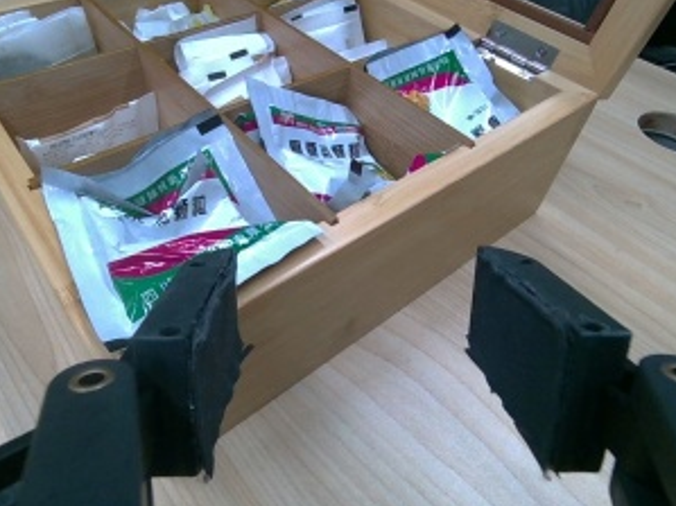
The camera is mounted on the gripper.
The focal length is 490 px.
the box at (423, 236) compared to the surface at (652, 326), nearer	the box at (423, 236)
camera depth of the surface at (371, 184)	0.17 m
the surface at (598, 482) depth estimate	0.19 m
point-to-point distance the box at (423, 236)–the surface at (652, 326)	0.13 m
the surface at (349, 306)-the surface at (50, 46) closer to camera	the surface at (349, 306)
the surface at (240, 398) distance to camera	0.17 m
